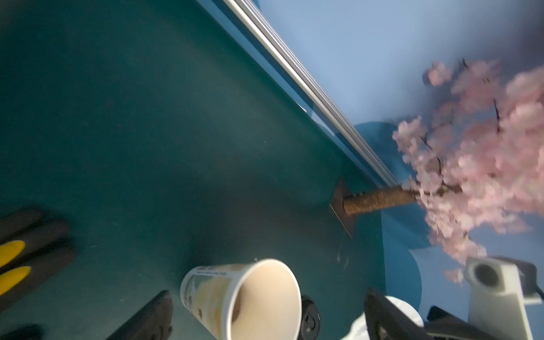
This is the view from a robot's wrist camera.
**what is distance of the cup at (233, 298) to the camera
Answer in m.**
Estimated at 0.156 m.

**How big is the sideways gap from the hand to the cup at (233, 298), and which way? Answer in m.**
It's 0.030 m left.

